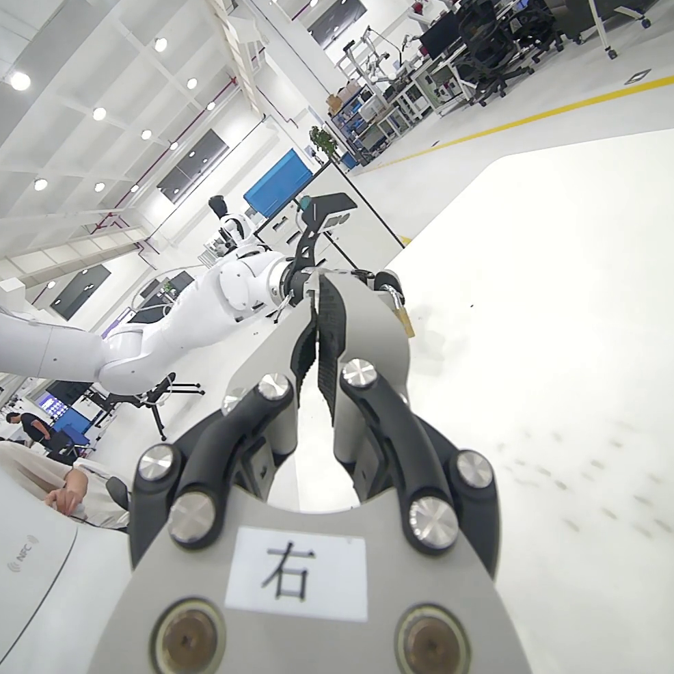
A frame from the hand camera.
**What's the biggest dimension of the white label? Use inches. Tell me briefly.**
The physical length of the white label comes to roughly 0.9 inches.

